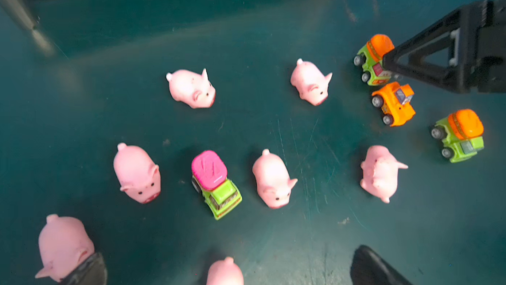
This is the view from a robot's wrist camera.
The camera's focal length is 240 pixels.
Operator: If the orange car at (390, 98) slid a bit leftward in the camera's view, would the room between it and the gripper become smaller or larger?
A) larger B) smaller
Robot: B)
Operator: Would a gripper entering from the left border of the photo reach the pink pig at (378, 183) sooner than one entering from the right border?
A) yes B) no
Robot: B)
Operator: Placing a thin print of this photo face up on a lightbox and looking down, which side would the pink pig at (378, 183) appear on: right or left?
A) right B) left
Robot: A)
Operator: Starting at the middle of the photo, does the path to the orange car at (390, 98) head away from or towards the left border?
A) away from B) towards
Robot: A)
